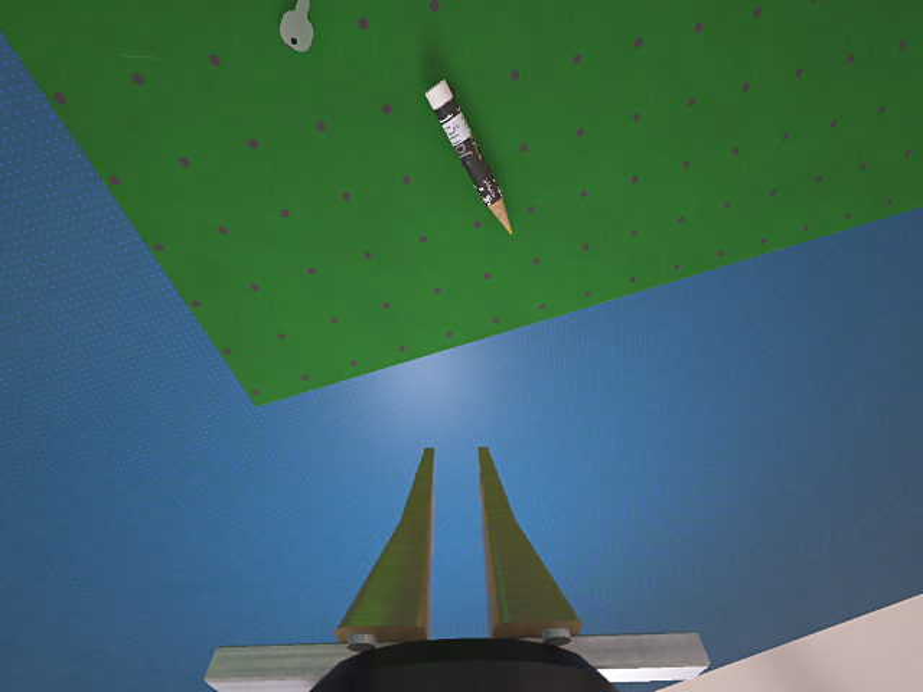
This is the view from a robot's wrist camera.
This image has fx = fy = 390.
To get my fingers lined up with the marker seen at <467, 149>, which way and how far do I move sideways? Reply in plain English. Relative to the jaws, the side-to-side position of the marker seen at <467, 149> is 13 millimeters right.
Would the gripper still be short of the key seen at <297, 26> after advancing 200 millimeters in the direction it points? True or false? True.
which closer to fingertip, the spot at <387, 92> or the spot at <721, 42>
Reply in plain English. Between the spot at <387, 92> and the spot at <721, 42>, my fingertips are closest to the spot at <387, 92>.
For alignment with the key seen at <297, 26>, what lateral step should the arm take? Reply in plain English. The left/right gap between the gripper fingers and the key seen at <297, 26> measures 99 millimeters left.
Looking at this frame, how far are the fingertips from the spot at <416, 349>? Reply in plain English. Right now, the spot at <416, 349> is 276 millimeters from the gripper tips.
